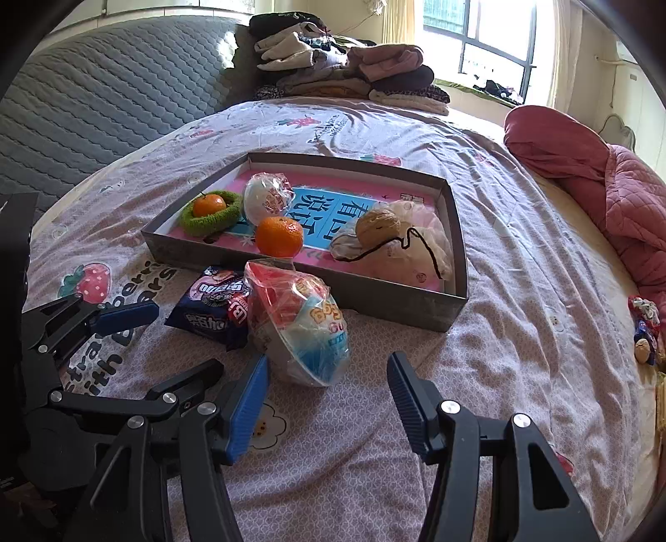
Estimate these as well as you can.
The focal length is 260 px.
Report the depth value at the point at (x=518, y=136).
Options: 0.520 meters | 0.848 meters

0.520 meters

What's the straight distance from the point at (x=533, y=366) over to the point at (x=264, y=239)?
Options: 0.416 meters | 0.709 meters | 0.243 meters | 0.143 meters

0.243 meters

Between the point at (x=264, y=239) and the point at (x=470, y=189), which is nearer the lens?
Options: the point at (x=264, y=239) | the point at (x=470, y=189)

the point at (x=264, y=239)

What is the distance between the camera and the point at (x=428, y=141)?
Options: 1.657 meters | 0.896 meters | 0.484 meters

0.484 meters

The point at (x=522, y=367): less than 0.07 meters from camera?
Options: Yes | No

No

